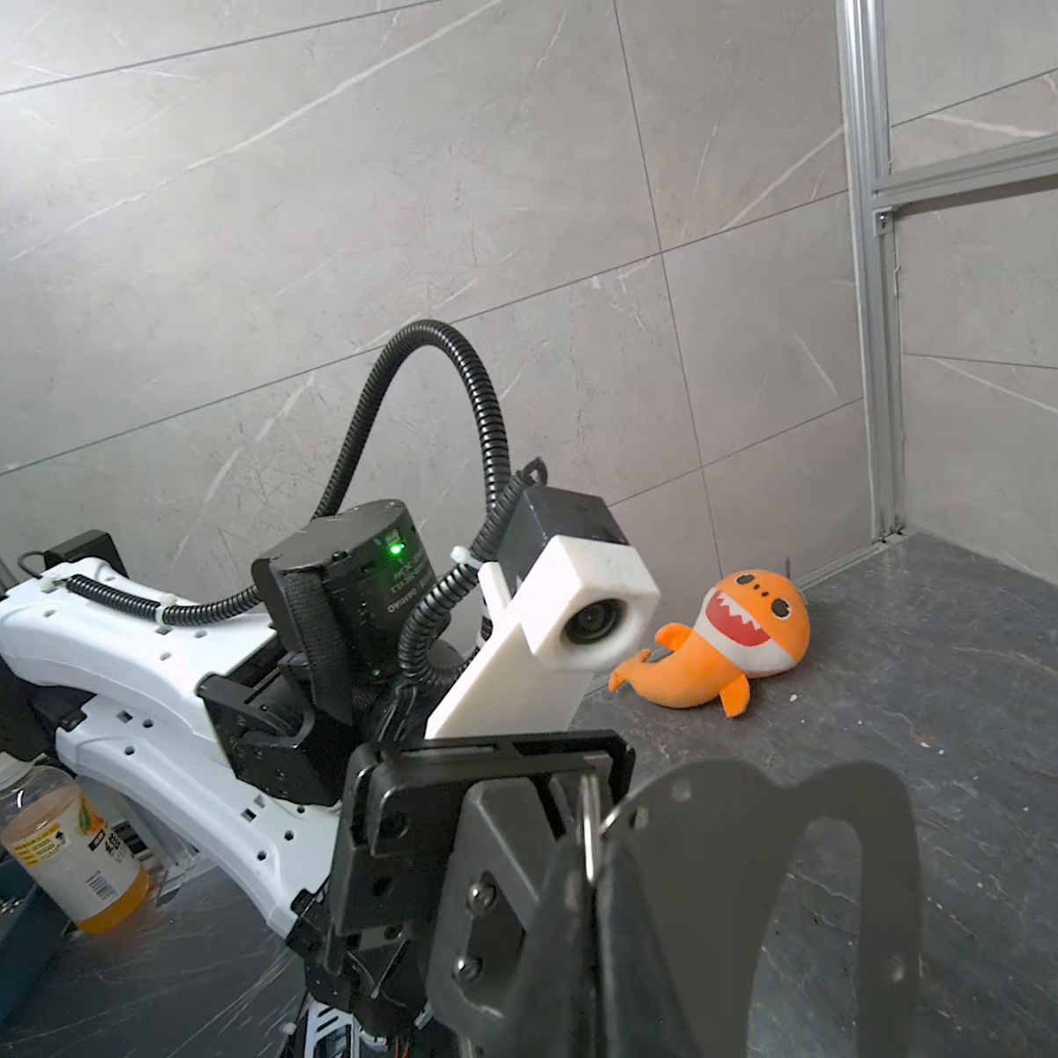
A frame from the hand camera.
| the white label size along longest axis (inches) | 4.0 |
